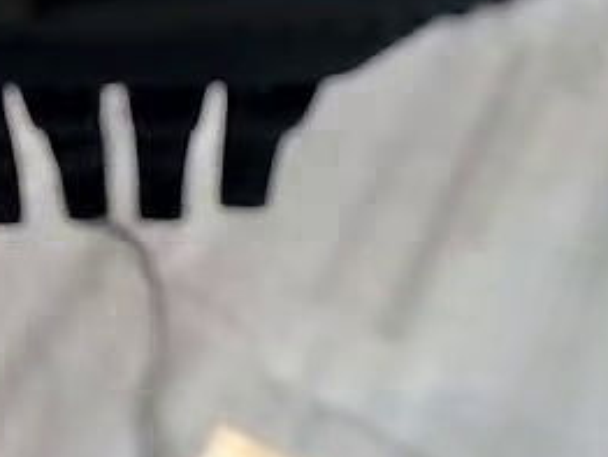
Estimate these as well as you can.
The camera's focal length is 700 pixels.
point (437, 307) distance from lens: 0.724 m
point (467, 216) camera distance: 0.777 m
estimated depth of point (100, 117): 0.104 m
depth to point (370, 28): 0.068 m
